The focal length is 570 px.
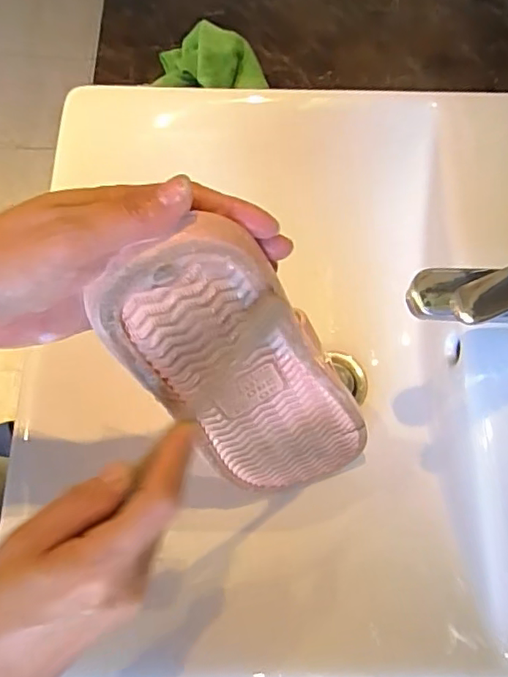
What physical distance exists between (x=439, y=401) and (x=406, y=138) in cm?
23.4

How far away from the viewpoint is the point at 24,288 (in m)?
0.233

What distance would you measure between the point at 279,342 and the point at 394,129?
0.951 ft

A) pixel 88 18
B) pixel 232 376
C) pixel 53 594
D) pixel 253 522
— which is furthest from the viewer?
pixel 88 18

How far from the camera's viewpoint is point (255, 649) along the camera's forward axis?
0.337 m

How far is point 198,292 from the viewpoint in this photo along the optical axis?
26.7 cm

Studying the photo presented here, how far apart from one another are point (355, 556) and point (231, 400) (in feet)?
0.519

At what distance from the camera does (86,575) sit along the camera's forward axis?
22.4 centimetres

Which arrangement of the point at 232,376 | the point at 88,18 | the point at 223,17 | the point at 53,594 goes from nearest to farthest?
1. the point at 53,594
2. the point at 232,376
3. the point at 223,17
4. the point at 88,18

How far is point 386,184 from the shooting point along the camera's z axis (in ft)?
1.704

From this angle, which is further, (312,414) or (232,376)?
(312,414)

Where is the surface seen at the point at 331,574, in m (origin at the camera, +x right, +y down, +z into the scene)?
(0.054, 0.165, 0.378)

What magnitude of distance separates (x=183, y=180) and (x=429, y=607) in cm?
29.7

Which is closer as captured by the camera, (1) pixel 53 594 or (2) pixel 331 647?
(1) pixel 53 594

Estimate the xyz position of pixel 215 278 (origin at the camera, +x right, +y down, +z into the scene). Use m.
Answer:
(-0.016, -0.026, 0.265)

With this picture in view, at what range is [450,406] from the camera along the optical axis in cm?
41.6

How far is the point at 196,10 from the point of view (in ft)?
2.386

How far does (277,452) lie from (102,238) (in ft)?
0.680

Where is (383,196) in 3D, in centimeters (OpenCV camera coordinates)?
(12.0, -12.8, 52.2)

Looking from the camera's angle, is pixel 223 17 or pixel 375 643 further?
pixel 223 17

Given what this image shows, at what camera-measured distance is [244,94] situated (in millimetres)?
509

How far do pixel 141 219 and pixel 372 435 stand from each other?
30.2cm

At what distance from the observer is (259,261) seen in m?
0.268
